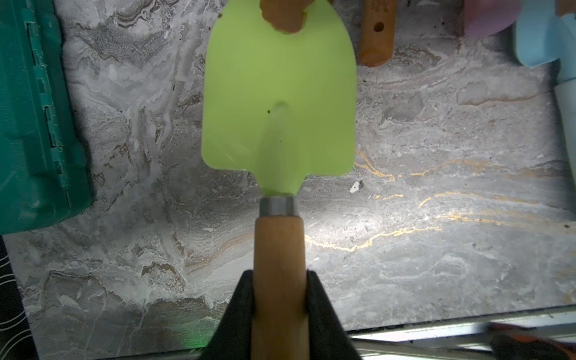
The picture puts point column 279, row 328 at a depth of 0.066 m.
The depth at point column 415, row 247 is 0.173 m.
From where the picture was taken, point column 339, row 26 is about 0.104 m away.
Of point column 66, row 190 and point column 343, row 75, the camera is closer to point column 343, row 75.
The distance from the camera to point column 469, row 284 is 0.168 m.
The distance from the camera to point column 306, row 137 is 0.099 m.
